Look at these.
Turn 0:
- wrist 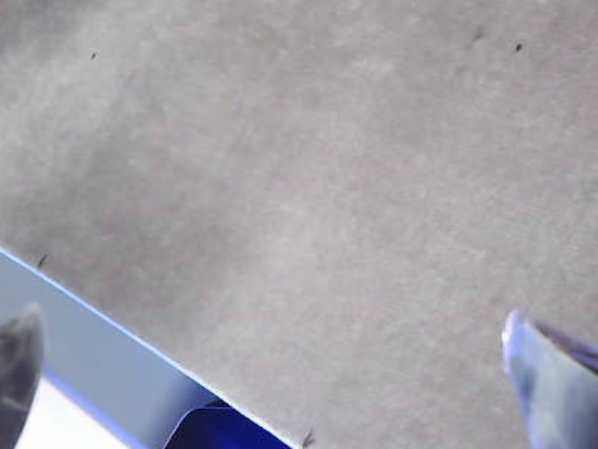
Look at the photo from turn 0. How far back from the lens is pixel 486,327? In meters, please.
0.35 m
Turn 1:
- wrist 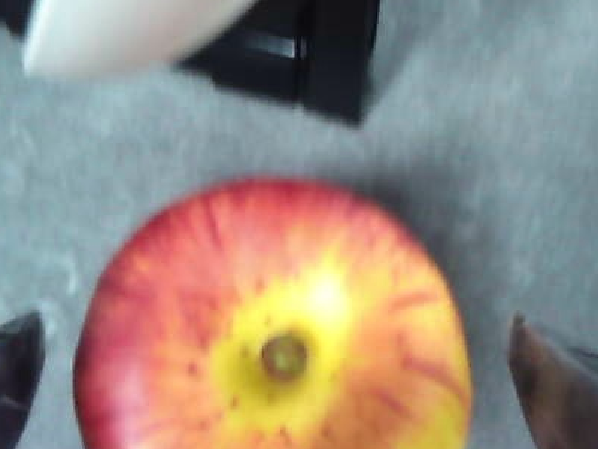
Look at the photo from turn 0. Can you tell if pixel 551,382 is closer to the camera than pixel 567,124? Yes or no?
yes
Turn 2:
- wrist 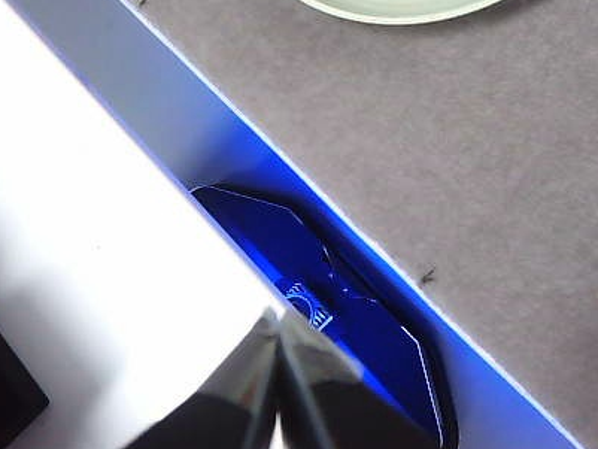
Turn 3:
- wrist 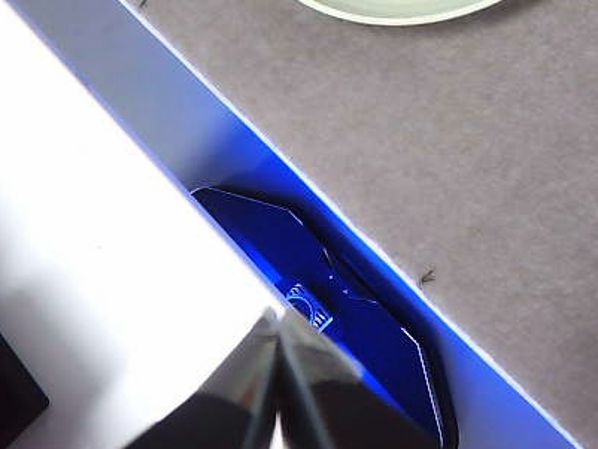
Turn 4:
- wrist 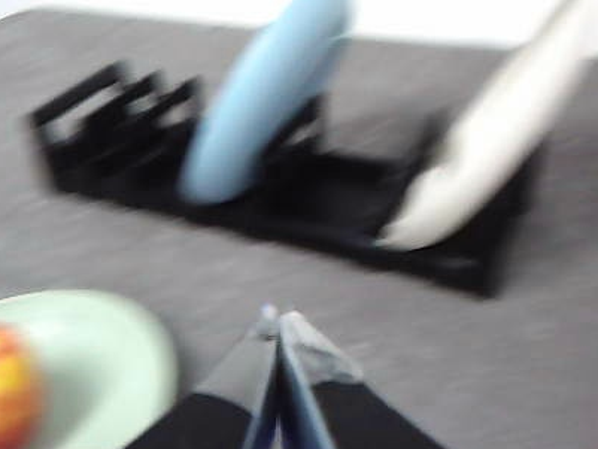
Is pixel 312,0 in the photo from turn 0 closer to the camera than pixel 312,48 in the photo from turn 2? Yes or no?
no
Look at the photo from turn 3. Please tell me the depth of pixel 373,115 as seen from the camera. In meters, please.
0.34 m
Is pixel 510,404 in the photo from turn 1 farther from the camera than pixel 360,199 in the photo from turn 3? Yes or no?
no
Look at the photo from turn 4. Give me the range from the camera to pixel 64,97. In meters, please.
0.59 m
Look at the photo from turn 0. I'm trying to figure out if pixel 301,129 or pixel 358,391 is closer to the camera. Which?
pixel 358,391
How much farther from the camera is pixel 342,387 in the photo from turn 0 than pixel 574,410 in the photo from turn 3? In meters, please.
0.06 m
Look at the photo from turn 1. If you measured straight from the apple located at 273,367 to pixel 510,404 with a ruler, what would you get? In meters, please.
0.08 m
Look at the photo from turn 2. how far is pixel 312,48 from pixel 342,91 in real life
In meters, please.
0.03 m
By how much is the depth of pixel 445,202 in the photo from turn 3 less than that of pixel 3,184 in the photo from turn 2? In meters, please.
0.05 m
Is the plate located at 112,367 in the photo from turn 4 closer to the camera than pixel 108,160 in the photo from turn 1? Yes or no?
no
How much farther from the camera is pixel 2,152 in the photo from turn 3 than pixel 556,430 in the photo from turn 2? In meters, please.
0.07 m
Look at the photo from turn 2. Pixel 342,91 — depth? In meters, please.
0.34 m
